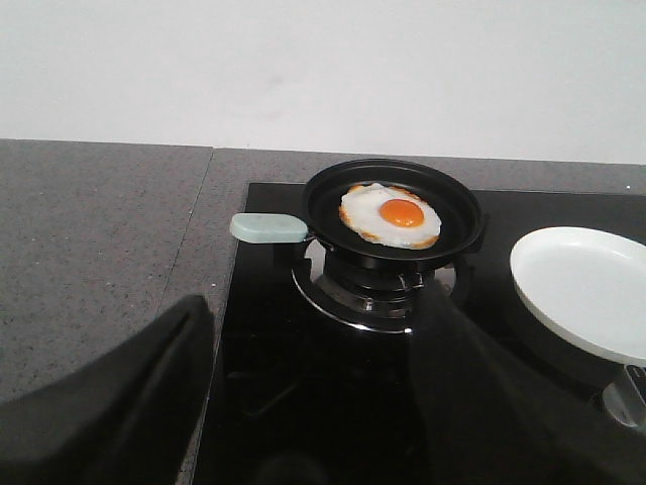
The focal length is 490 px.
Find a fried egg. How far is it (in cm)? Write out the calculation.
Position in the image: (389, 216)
Opposite edges: (340, 206), (439, 226)
Apparent size = √((439 - 340)² + (226 - 206)²) = 101 px
Real size ≈ 9.2 cm
Distance from the camera = focal length × real size / apparent size = 490 × 9.2 / 101 = 44.6 cm
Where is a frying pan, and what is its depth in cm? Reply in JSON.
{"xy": [454, 202], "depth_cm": 47.3}
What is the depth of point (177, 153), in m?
0.695
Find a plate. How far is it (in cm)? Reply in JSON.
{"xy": [579, 277], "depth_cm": 50.5}
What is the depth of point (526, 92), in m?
0.677
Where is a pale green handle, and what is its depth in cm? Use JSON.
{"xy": [252, 227], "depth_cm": 36.0}
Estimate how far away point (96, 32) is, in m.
0.617
